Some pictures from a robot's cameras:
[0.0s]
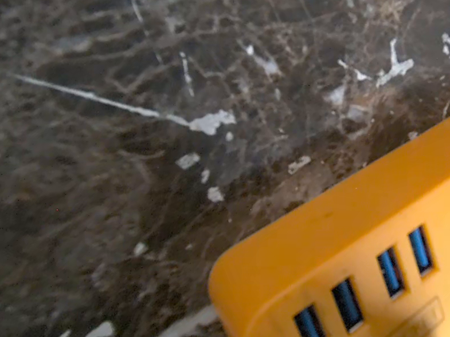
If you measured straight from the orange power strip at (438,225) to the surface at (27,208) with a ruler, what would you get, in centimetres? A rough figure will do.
9
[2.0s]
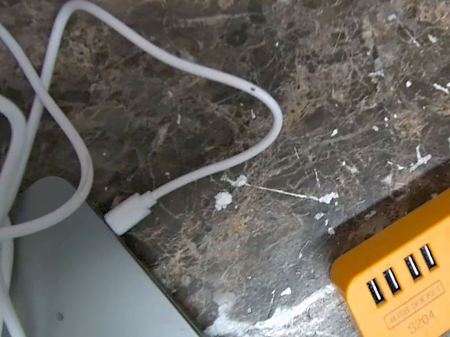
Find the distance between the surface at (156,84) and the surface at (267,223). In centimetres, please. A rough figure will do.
9
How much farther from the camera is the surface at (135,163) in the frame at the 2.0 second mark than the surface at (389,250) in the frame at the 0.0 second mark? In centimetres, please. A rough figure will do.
13
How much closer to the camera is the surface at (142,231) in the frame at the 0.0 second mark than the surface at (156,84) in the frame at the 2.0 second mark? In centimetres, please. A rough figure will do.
11
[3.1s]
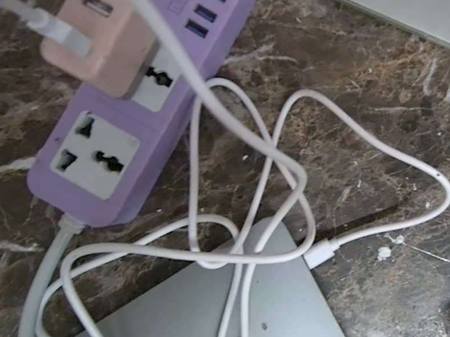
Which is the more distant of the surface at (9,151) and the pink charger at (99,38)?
surface at (9,151)
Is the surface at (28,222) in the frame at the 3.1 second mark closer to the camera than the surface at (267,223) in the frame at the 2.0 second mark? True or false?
false
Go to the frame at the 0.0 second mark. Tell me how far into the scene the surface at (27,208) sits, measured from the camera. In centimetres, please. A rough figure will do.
10
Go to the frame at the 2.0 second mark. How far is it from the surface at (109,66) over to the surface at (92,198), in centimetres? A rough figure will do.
6
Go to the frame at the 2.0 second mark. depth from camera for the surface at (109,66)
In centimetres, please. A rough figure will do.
21
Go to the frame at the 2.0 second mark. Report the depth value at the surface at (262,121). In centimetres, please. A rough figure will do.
21
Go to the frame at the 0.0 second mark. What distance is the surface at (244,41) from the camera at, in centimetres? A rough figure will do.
10
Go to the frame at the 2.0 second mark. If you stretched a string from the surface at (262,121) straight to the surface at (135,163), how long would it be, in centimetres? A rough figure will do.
7
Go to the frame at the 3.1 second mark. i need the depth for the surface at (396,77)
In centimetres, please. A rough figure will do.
23
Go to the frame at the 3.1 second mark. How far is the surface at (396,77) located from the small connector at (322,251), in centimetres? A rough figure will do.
12
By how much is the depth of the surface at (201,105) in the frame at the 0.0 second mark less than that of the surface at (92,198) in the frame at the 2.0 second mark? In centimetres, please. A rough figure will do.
11
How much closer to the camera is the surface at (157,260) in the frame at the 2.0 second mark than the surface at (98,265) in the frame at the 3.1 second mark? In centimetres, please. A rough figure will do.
5
